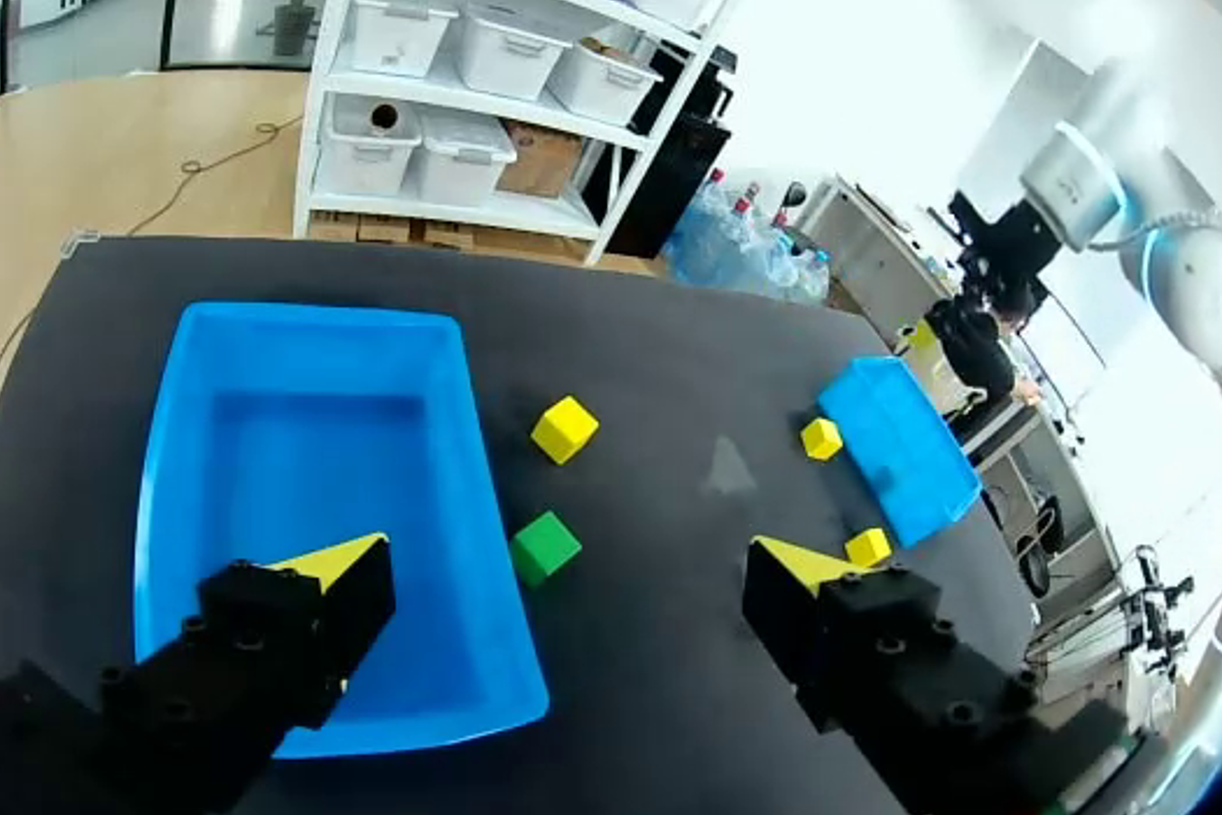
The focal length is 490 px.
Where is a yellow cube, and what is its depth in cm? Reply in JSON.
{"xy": [569, 424], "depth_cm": 33.0}
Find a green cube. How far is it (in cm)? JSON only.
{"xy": [541, 546], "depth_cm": 26.8}
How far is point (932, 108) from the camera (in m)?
2.189
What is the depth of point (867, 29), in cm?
177.3
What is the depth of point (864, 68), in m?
1.964
